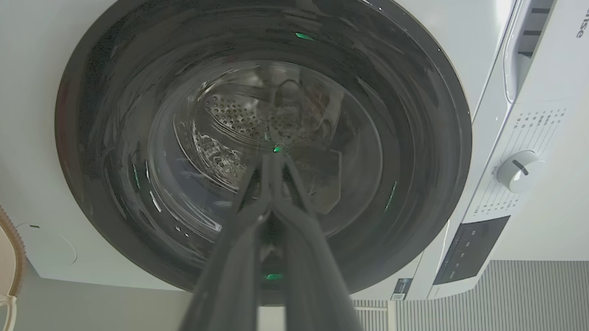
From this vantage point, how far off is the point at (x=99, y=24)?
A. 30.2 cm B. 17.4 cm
A.
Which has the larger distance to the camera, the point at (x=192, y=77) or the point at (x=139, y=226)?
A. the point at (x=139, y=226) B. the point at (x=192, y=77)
A.
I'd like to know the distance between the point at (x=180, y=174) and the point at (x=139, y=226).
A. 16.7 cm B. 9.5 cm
B.
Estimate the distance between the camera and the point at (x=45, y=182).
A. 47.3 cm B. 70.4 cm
A.
